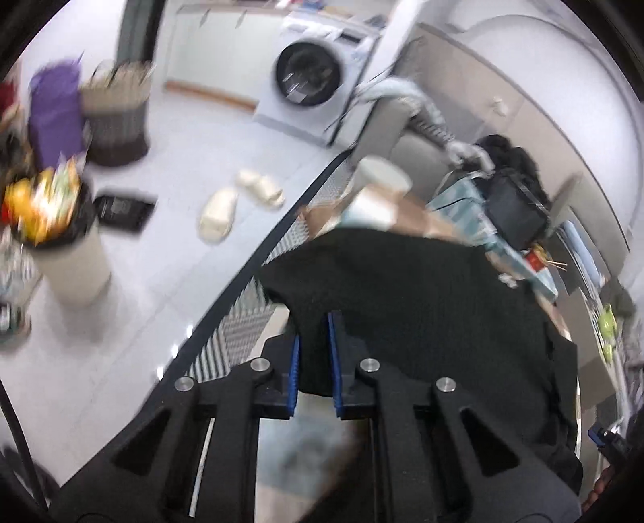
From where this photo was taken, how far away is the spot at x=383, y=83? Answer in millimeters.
About 1018 millimeters
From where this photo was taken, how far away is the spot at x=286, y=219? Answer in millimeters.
About 951 millimeters
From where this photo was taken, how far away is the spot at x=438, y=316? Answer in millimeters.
About 181 millimeters
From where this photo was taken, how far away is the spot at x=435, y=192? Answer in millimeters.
About 1254 millimeters
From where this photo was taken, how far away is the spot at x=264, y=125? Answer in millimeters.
About 1537 millimeters
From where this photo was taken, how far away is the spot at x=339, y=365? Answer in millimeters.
About 76 millimeters
